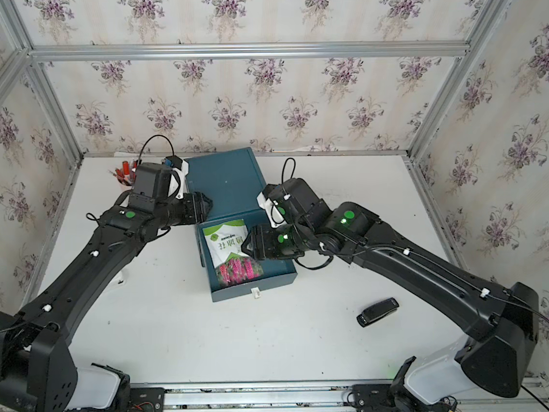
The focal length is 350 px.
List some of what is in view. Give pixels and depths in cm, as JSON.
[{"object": "black stapler", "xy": [384, 308], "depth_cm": 83.7}, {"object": "aluminium mounting rail", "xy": [386, 406], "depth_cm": 74.0}]
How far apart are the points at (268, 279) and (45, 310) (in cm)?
41.5
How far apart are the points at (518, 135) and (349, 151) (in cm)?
49.3
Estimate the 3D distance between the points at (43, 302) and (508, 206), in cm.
101.9
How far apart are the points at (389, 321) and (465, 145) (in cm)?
55.4
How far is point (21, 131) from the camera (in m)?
0.956
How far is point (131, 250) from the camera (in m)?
0.555
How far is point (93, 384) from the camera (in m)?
0.564
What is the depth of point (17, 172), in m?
0.944
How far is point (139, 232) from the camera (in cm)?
57.1
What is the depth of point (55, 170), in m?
1.132
